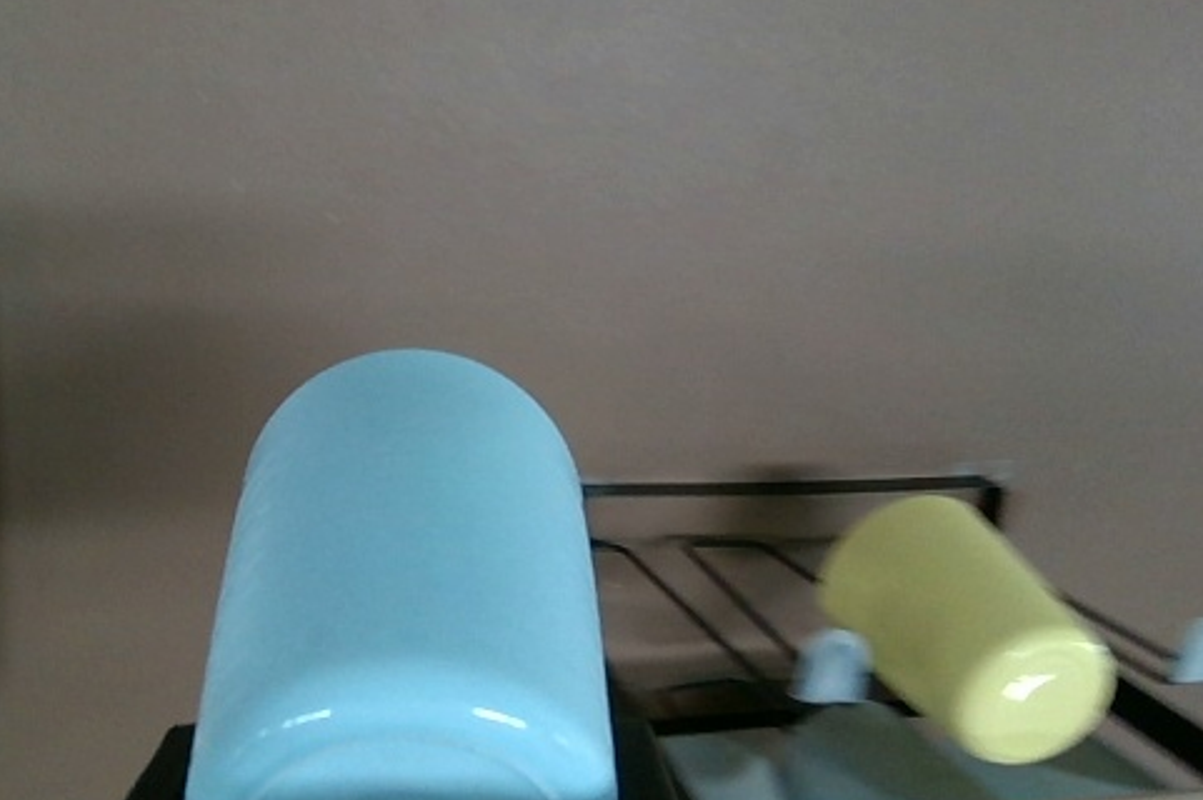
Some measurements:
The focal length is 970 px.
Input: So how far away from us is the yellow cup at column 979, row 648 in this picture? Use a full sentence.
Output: The distance from the camera to the yellow cup at column 979, row 648 comes out to 32.9cm.
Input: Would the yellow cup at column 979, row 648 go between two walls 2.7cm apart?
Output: no
